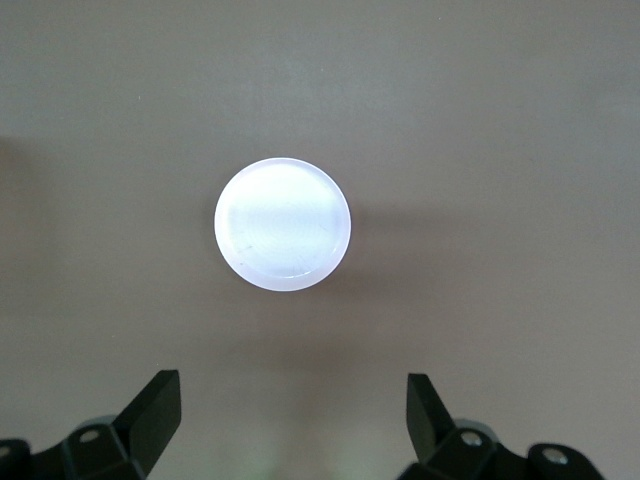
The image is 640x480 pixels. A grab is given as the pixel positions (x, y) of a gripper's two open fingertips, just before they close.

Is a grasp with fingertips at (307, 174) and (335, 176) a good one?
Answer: No

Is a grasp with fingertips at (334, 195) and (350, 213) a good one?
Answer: No

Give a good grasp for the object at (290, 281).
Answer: [[325, 246], [348, 257]]

